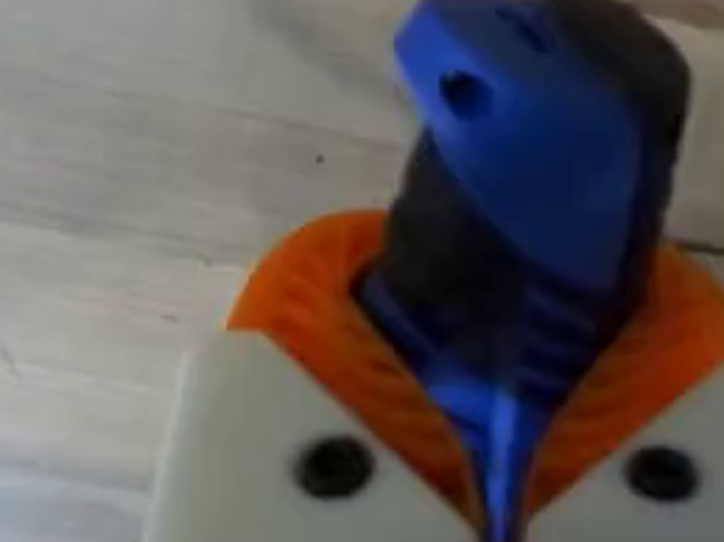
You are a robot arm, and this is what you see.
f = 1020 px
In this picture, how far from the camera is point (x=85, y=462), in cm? It's 33.2 centimeters away.
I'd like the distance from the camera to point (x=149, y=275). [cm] Maybe 29.6 centimeters.
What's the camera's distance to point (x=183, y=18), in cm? Somewhere near 25.6 centimeters.
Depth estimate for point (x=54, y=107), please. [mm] Around 273 millimeters.
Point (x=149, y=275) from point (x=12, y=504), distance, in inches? Somewhere around 4.0 inches.
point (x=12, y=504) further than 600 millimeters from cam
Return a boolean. false
